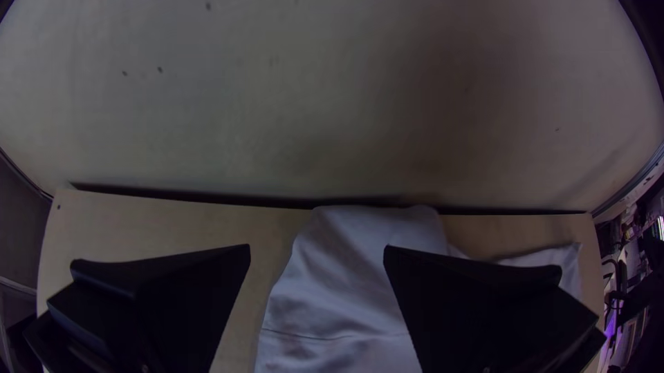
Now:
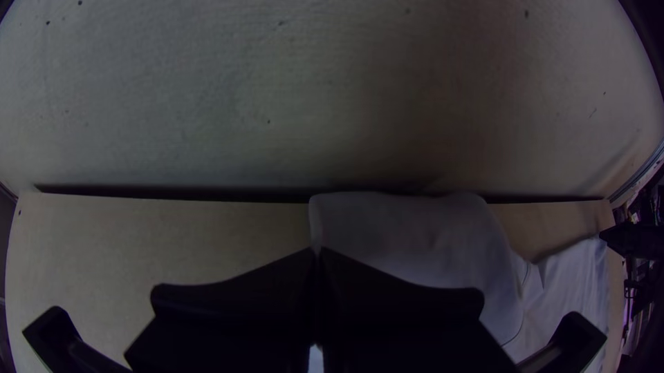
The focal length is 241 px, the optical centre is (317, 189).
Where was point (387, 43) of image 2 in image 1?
[363, 123]
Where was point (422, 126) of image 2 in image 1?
[388, 164]
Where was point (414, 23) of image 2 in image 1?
[380, 112]
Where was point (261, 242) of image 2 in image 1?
[280, 235]
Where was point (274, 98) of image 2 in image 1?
[295, 148]
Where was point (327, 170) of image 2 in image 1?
[325, 189]
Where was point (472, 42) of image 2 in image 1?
[419, 117]
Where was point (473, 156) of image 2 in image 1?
[430, 182]
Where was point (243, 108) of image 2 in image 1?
[275, 152]
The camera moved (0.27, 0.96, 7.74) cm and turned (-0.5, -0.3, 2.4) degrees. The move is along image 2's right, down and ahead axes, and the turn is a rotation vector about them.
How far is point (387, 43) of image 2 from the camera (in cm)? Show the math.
Same point in image 1: (363, 123)
Lens distortion: too large to triangulate
Depth by eye ≈ 7.8 cm
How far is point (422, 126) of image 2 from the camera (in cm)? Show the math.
Same point in image 1: (388, 164)
Lens distortion: too large to triangulate
Depth by eye ≈ 12.1 cm
